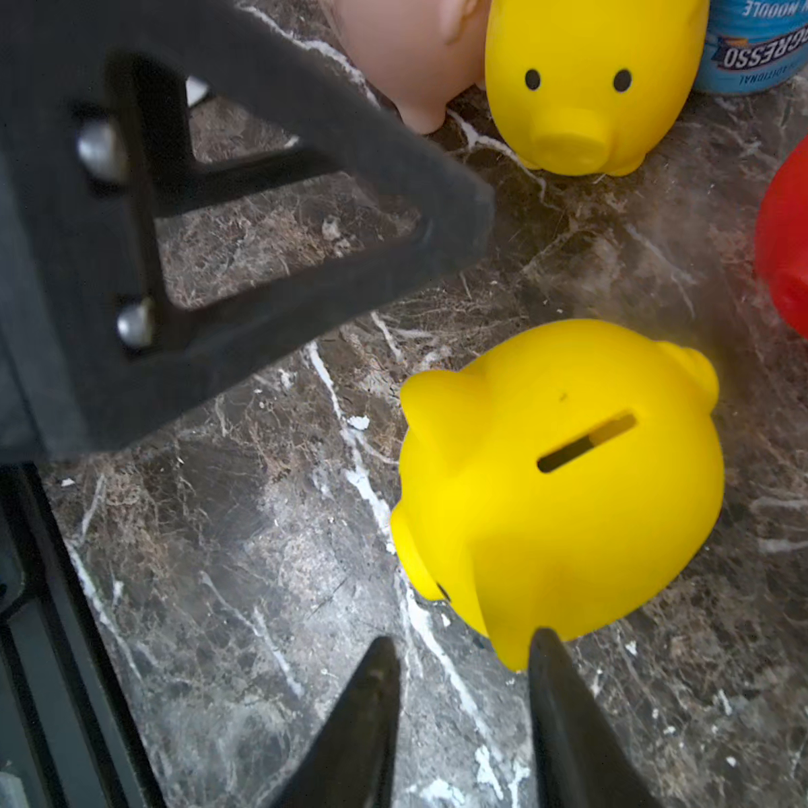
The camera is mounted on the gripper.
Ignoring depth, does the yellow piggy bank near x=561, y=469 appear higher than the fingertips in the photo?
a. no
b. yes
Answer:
b.
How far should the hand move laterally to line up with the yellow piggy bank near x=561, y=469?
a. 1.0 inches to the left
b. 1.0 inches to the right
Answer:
b.
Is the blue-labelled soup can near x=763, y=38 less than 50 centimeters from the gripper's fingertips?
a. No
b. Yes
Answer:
b.
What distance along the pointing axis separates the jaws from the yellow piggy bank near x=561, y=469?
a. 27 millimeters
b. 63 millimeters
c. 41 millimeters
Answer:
c.
